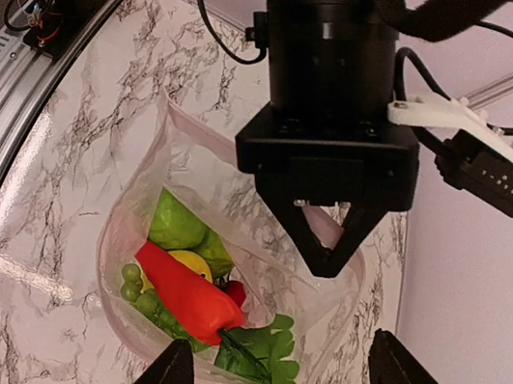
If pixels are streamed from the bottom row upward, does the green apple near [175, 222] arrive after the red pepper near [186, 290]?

yes

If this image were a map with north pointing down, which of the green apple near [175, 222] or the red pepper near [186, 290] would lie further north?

the red pepper

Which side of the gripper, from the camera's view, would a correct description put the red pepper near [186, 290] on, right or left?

left

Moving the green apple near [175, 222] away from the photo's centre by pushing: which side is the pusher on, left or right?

right

